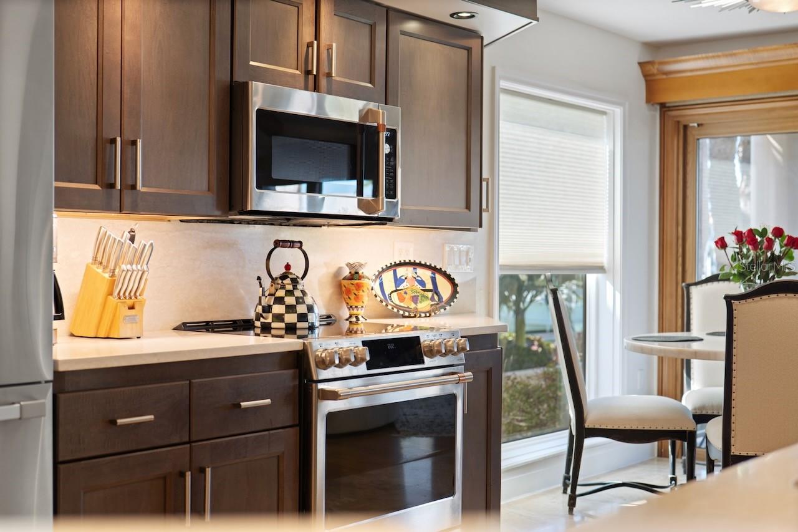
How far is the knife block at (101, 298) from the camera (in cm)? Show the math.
Endpoints: (75, 301), (145, 301)
Real size ≈ 22.3 cm
Size in the image = 145 - 75 = 70 px
Focal length ≈ 1110 px
Depth = focal length · real size / size in the image = 1110 · 22.3 / 70 = 353.6 cm
